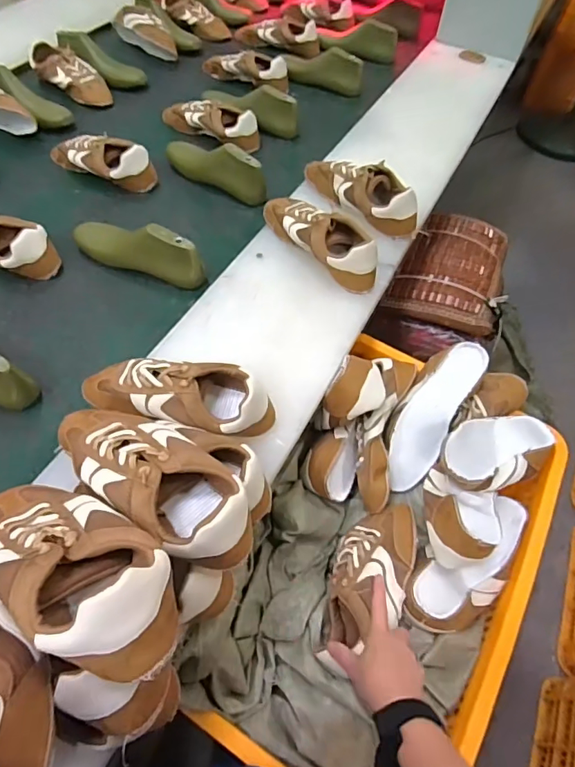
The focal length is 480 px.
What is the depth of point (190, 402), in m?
0.562
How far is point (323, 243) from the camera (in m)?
0.745
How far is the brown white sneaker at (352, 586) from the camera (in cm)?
63.2
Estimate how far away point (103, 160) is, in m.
0.933
